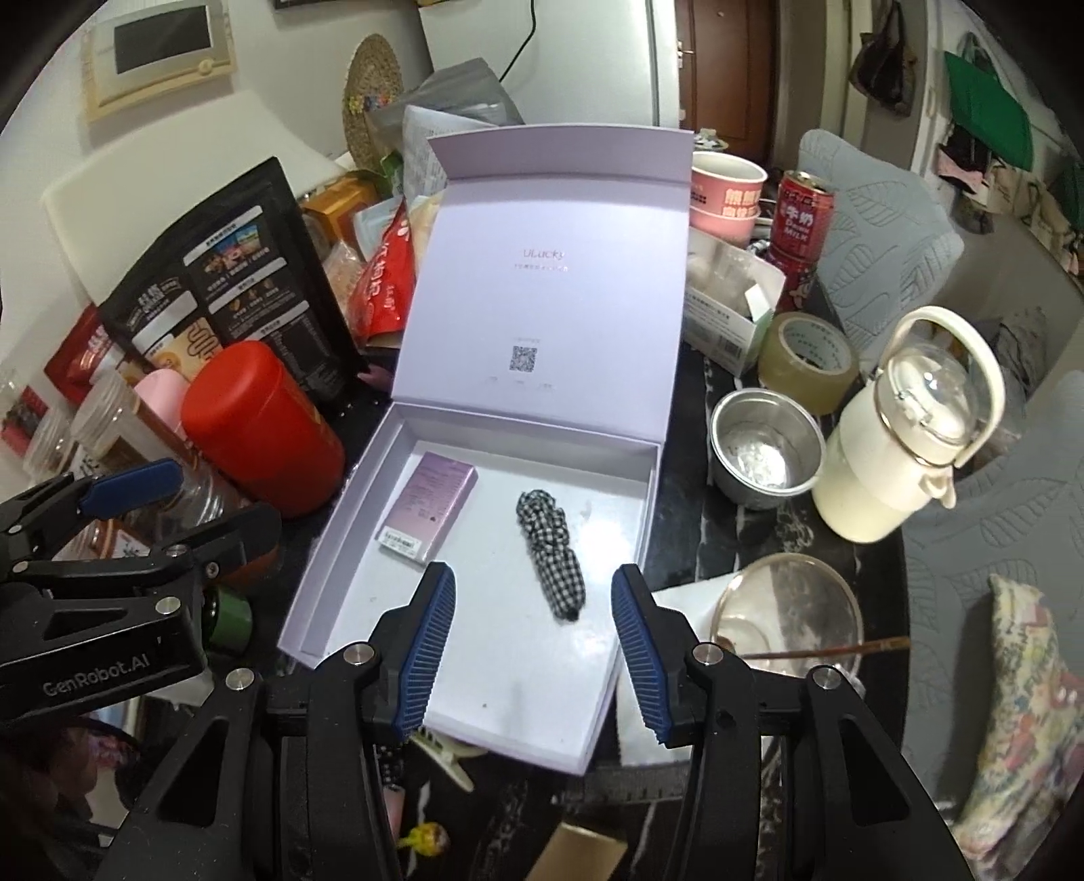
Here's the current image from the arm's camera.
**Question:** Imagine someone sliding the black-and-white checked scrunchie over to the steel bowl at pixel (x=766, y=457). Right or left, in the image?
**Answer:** right

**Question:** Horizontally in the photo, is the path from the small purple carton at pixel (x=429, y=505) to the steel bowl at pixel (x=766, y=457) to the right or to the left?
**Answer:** right

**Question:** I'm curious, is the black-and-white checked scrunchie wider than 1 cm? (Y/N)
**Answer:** Y

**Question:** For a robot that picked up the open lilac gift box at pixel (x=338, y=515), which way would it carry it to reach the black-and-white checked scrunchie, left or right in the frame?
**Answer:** right

